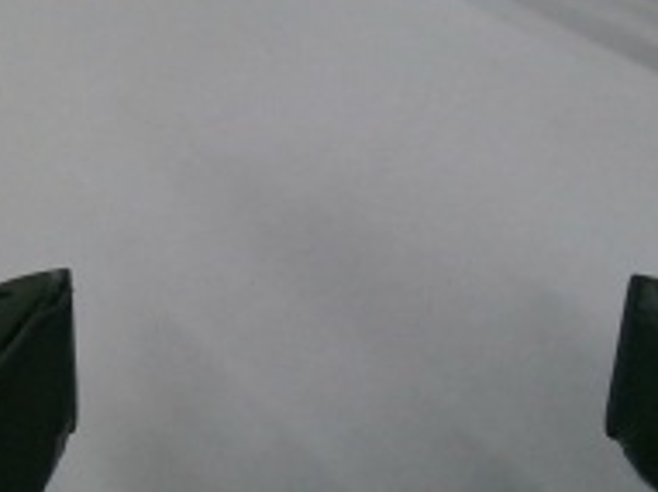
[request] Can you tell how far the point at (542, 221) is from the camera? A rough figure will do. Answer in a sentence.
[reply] Seen from the camera, the point at (542, 221) lies at a depth of 151 millimetres.
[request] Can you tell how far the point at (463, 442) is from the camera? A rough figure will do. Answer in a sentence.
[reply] Seen from the camera, the point at (463, 442) lies at a depth of 124 millimetres.
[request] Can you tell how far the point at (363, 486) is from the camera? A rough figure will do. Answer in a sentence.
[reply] Seen from the camera, the point at (363, 486) lies at a depth of 120 millimetres.
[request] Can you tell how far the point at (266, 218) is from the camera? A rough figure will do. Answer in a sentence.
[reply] Seen from the camera, the point at (266, 218) lies at a depth of 152 millimetres.
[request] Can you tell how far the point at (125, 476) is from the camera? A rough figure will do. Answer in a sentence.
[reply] Seen from the camera, the point at (125, 476) lies at a depth of 121 millimetres.
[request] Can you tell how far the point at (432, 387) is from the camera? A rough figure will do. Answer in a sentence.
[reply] Seen from the camera, the point at (432, 387) lies at a depth of 130 millimetres.
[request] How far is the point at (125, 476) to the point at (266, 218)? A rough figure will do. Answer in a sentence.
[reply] The distance separating the point at (125, 476) and the point at (266, 218) is roughly 58 millimetres.
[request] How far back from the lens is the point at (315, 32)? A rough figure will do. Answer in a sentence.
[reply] In this image, the depth of the point at (315, 32) is roughly 187 millimetres.
